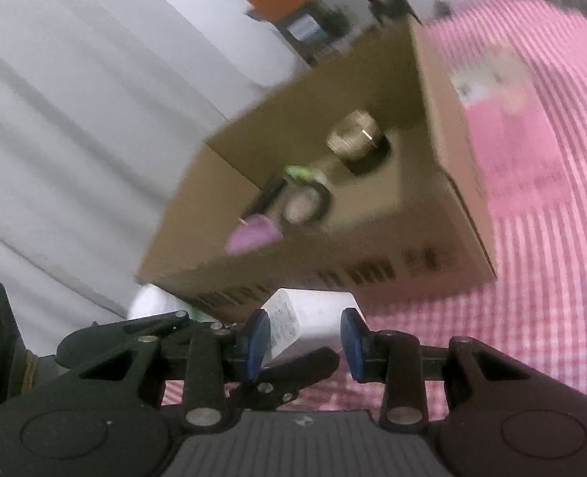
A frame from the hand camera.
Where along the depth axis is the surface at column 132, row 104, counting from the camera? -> The surface at column 132, row 104 sits about 49.5 inches away.
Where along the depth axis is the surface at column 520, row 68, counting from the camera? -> The surface at column 520, row 68 sits about 10.6 inches away.
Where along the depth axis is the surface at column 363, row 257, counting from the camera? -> The surface at column 363, row 257 sits about 7.9 inches away.
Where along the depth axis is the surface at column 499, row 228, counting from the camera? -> The surface at column 499, row 228 sits about 8.8 inches away.
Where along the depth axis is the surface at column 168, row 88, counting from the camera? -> The surface at column 168, row 88 sits about 54.3 inches away.
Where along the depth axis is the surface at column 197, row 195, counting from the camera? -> The surface at column 197, row 195 sits about 16.4 inches away.
